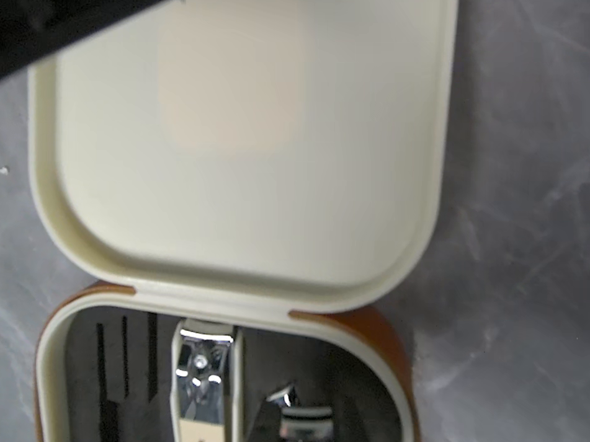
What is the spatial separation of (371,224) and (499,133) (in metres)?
0.038

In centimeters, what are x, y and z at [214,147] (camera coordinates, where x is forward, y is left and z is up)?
(11.0, 2.1, 1.9)

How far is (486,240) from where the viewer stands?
110mm

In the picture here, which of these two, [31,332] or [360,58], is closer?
[360,58]

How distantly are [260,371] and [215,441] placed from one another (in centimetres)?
2.2

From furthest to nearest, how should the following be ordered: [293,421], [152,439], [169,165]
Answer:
[152,439] → [169,165] → [293,421]

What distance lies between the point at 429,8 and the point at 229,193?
0.215ft

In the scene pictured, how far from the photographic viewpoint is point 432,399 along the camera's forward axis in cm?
12.4

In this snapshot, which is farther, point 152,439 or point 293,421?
point 152,439

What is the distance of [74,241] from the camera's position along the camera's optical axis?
0.125 m

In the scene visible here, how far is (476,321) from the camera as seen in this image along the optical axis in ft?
0.382

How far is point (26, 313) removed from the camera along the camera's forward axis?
0.141 meters

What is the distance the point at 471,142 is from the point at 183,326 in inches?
3.62

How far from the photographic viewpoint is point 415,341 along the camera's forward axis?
12.1 cm

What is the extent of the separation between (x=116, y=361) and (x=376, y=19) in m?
0.119

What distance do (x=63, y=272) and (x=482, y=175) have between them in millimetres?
127

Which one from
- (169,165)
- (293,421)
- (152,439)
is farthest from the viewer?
(152,439)

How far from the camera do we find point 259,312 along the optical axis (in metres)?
0.117

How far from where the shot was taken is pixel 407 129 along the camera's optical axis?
0.345 feet

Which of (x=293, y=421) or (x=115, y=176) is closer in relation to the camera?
(x=293, y=421)

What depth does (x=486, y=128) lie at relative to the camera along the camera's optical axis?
4.06 inches

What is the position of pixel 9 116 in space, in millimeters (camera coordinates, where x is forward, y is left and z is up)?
(122, 86, 30)

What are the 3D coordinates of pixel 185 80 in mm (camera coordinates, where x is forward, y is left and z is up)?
(107, 29, 35)
